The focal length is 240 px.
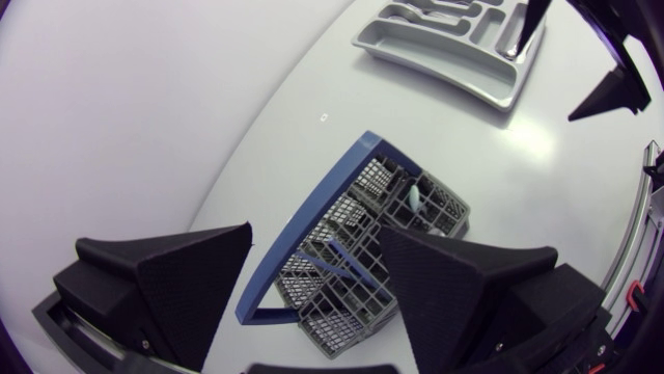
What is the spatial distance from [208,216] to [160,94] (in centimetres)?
41.8

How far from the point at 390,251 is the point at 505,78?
379mm

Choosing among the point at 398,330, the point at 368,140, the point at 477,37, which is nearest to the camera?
the point at 368,140

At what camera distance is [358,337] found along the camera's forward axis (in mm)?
194

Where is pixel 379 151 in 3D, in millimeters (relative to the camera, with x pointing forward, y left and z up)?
(163, -40, 13)

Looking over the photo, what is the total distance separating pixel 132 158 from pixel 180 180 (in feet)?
0.601

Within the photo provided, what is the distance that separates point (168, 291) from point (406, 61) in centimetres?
44.1

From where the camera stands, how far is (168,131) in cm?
57.5

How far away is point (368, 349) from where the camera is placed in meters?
0.279

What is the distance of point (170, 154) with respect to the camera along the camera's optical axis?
0.613 metres

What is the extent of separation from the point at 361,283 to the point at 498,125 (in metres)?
0.296

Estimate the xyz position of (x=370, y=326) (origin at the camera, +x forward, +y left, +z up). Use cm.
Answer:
(19.2, -4.8, -15.5)

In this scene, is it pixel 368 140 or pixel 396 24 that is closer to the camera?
pixel 368 140

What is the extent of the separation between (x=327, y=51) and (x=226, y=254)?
64.4 centimetres

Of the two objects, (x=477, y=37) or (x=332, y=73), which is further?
(x=332, y=73)

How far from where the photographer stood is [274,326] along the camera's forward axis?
0.398m

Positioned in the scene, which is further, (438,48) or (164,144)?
(164,144)

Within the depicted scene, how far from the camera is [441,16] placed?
1.292 feet

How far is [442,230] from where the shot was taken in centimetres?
18.8

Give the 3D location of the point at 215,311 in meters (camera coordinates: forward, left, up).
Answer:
(0.067, 0.039, -0.051)

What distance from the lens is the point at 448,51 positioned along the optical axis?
1.169ft

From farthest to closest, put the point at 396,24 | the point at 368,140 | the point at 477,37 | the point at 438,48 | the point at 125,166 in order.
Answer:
the point at 125,166
the point at 396,24
the point at 438,48
the point at 477,37
the point at 368,140

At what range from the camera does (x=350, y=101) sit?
1.587ft
